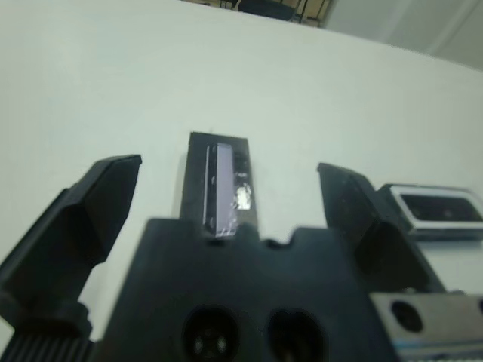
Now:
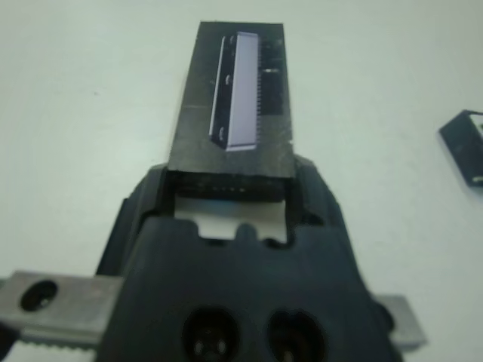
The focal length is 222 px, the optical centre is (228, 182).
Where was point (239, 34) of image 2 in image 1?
[218, 145]
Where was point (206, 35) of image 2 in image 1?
[196, 142]
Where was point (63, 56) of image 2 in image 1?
[83, 154]
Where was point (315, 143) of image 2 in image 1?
[279, 218]
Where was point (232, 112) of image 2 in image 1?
[218, 207]
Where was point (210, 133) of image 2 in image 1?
[203, 222]
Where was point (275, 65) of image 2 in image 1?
[244, 170]
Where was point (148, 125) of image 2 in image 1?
[154, 211]
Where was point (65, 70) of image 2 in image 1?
[86, 167]
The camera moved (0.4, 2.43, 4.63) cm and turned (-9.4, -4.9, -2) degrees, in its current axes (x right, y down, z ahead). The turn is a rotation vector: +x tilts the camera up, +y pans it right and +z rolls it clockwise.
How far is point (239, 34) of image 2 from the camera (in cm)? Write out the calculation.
In image 1: (218, 145)
Lens distortion: small
Corrected for the turn = (218, 145) rotated by (9.4, 4.9, 2) degrees = (239, 106)
Disparity in y = 106 - 34 = 72 px
Pixels from centre = 106 - 182 = -76 px
Depth = (focal length * move down - pixels from centre * move ahead) / disparity = (222 * 2.43 - (-76) * 4.63) / 72 = (539.46 - (-351.88)) / 72 = 891.34 / 72 = 12.4 cm
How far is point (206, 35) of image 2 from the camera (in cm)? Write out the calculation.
In image 1: (196, 142)
Lens distortion: small
Corrected for the turn = (196, 142) rotated by (9.4, 4.9, 2) degrees = (216, 103)
Disparity in y = 103 - 35 = 68 px
Pixels from centre = 103 - 182 = -79 px
Depth = (focal length * move down - pixels from centre * move ahead) / disparity = (222 * 2.43 - (-79) * 4.63) / 68 = (539.46 - (-365.77)) / 68 = 905.23 / 68 = 13.3 cm
